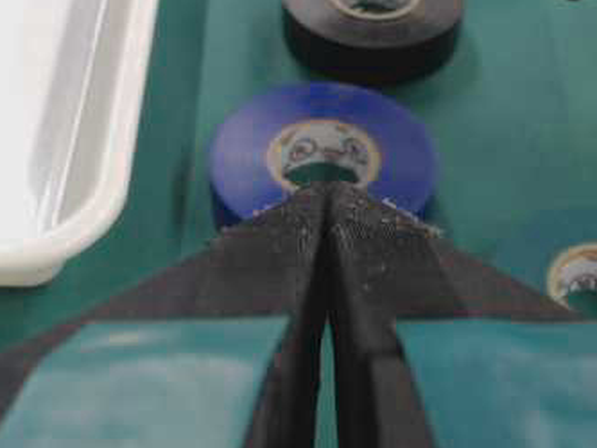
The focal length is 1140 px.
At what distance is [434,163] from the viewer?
37.3cm

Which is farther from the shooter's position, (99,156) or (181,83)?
(181,83)

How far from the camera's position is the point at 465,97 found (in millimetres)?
423

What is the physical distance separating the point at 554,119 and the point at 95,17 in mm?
181

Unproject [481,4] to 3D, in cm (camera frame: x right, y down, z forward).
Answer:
(7.5, -8.9, 46.2)

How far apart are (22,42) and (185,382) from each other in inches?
14.61

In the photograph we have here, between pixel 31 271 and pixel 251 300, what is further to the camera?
pixel 31 271

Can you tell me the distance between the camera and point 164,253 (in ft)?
1.200

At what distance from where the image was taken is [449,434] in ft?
0.265

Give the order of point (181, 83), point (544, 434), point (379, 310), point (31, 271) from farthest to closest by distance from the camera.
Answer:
point (181, 83)
point (31, 271)
point (379, 310)
point (544, 434)

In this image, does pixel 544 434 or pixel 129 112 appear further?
pixel 129 112

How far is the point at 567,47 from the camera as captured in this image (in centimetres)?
44.5

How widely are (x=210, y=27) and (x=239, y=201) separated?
0.110 meters

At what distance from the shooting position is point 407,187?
0.369 metres

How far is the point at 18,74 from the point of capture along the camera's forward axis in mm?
422

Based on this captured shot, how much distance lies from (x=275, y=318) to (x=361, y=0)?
36.0 centimetres

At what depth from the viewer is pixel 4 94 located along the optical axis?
0.414 meters

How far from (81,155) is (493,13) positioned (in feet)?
0.584

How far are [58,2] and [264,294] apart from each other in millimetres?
368

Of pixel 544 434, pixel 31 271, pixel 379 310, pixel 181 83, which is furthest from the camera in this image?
pixel 181 83

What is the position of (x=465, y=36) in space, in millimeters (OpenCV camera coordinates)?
(66, -74, 448)

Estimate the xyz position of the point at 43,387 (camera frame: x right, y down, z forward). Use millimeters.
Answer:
(-19, 12, 86)

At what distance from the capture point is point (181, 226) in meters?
0.374
